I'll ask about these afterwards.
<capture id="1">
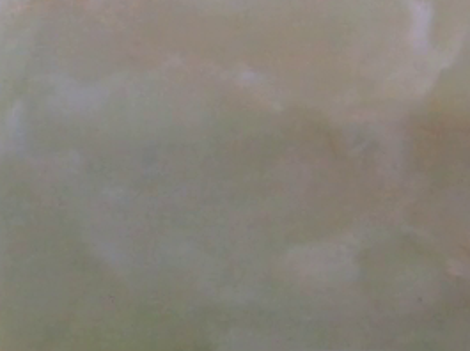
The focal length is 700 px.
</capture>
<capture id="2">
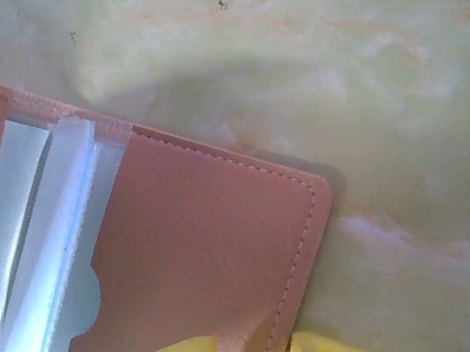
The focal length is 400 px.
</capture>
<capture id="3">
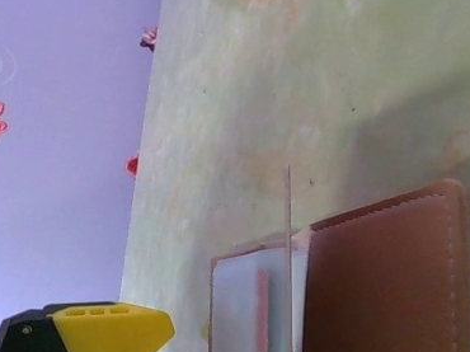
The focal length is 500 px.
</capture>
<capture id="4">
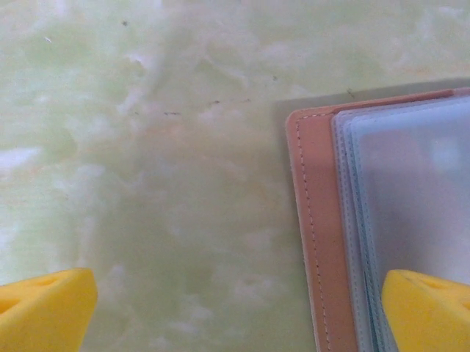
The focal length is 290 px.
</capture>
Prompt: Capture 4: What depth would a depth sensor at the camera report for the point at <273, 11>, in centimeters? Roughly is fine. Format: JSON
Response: {"result_cm": 11}

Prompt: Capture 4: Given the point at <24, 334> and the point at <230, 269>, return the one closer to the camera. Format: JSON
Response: {"result": "point at <24, 334>"}

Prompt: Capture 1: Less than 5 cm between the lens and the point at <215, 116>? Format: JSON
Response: {"result": false}

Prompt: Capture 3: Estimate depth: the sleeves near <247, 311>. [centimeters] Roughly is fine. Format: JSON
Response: {"result_cm": 17}

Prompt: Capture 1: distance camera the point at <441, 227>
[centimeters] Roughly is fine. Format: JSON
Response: {"result_cm": 10}

